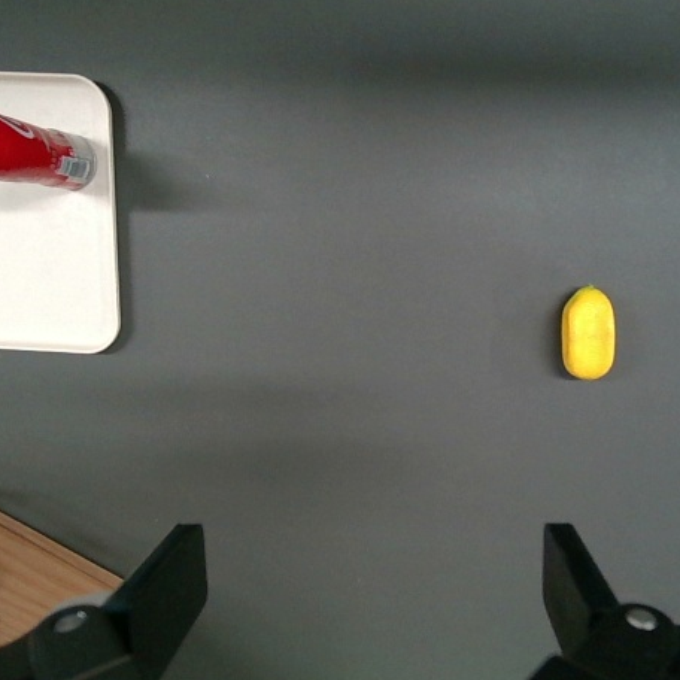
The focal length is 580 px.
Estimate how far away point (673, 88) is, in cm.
52.4
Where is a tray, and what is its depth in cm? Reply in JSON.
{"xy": [9, 278], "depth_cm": 57.7}
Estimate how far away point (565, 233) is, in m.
0.55
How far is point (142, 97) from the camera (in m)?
0.54
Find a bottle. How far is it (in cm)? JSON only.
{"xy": [8, 146], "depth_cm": 44.5}
